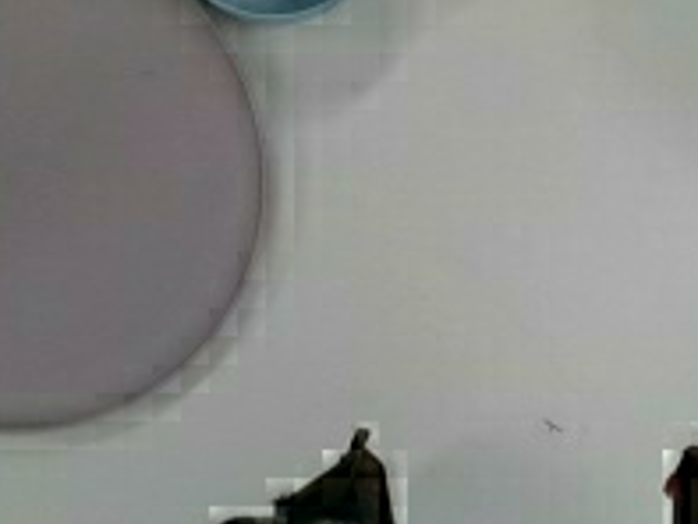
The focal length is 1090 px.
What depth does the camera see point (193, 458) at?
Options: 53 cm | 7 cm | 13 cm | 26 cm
53 cm

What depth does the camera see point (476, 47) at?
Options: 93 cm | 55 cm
55 cm

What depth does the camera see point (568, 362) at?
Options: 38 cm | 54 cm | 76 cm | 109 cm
54 cm

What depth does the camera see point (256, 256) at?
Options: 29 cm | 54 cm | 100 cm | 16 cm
54 cm

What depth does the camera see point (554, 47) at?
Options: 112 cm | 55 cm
55 cm

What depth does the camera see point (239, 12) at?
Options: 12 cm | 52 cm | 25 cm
52 cm

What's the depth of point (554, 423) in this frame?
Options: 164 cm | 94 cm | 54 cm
54 cm

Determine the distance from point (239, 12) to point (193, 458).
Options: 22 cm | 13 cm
22 cm

